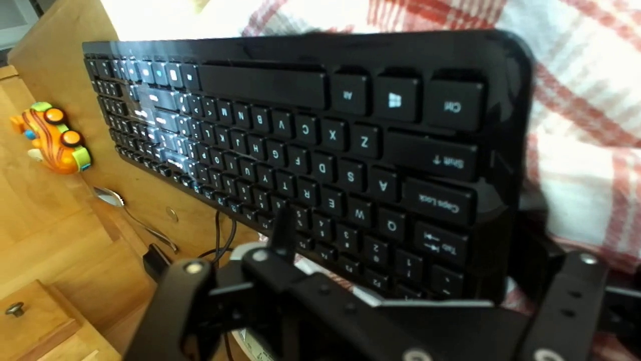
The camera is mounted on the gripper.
[request] For a two-finger grasp, how wide is the toy car? Answer in centimeters.
[reply] 8 centimeters
[request] I want to know how far the spoon is from the camera. Answer in centimeters.
[reply] 64 centimeters
[request] Can you see whether the toy car or the keyboard is farther from the camera?
[reply] The toy car
[request] If I drew a straight line from the toy car @ [58, 151] to the spoon @ [110, 197], how long would it be? Answer in centimeters.
[reply] 10 centimeters
